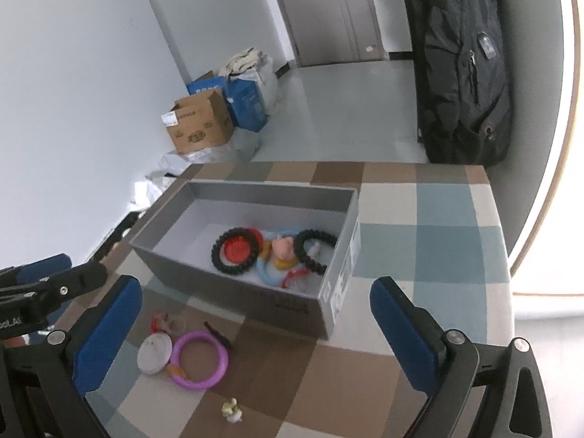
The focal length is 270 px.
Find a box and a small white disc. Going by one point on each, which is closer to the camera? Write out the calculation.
Box: at (196, 123), depth ≈ 115.0 cm
Small white disc: at (155, 351), depth ≈ 19.6 cm
Compare the depths: 19.6 < 115.0
Closer to the camera: small white disc
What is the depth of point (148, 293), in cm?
26.0
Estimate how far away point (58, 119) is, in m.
0.81
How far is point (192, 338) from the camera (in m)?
0.20
